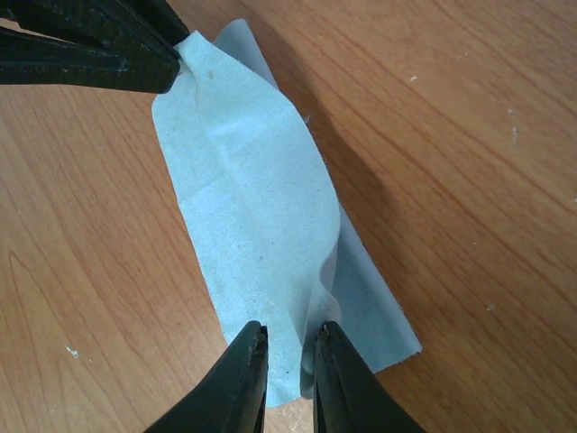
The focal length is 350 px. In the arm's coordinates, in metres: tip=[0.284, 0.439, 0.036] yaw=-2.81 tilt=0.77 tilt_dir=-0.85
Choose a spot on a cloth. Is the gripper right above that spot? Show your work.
Cloth: at (287, 265)
Where the gripper would land: (301, 332)
Offset right in the image ≈ -0.006 m
Offset up in the image ≈ 0.019 m
Image right, in the arm's axes = (cos(yaw), sin(yaw)) = (cos(-2.81), sin(-2.81)) = (-0.946, -0.326)
Image up, in the arm's axes = (-sin(yaw), cos(yaw)) = (0.326, -0.946)
Move = offset right × image right + offset up × image up = -0.006 × (-0.946, -0.326) + 0.019 × (0.326, -0.946) = (0.012, -0.016) m
Target = tip + move = (0.284, 0.439) + (0.012, -0.016) = (0.296, 0.423) m
Distance to move = √(0.012² + (-0.016)²) = 0.02000 m
Lined up (within 0.02 m)? 0.02000 ≥ 0.02, so no
